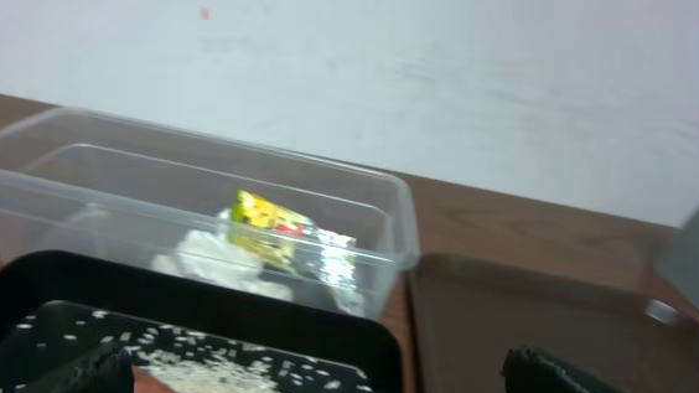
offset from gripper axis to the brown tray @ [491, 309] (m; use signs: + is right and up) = 0.16, -0.17
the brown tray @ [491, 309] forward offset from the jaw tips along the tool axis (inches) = 9
